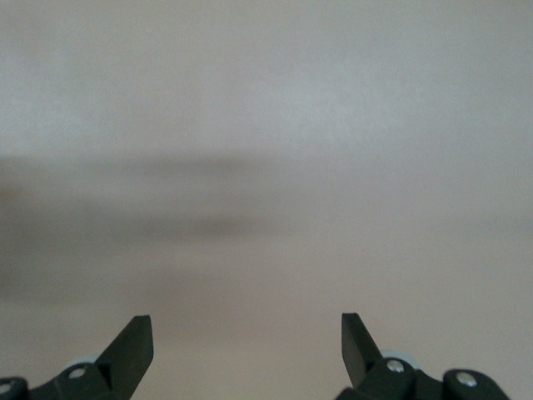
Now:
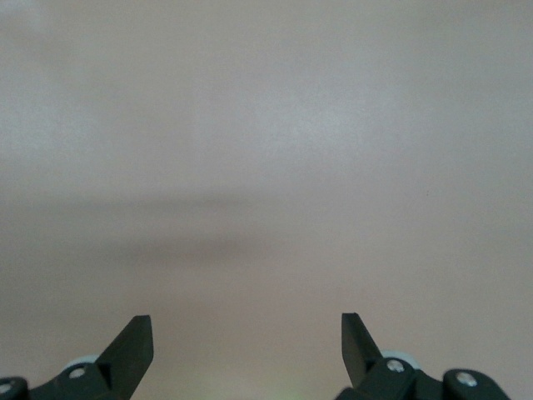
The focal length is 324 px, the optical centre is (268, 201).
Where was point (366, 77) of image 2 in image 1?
[424, 71]
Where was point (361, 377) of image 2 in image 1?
on the gripper
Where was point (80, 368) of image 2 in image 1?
on the gripper
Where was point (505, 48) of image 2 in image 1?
out of view
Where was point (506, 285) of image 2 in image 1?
out of view
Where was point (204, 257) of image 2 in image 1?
[211, 290]
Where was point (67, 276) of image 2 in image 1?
[48, 306]
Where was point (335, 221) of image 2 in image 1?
[373, 252]
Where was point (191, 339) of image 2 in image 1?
[195, 382]
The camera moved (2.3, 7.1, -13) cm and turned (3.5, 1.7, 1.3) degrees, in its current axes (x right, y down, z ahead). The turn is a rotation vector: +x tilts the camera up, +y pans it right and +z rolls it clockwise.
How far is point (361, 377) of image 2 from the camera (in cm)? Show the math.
Same point in image 1: it moves with the camera, so can't triangulate
Estimated depth ≈ 12.1 cm
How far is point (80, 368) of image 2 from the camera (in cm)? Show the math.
Same point in image 1: it moves with the camera, so can't triangulate
Estimated depth ≈ 10.8 cm
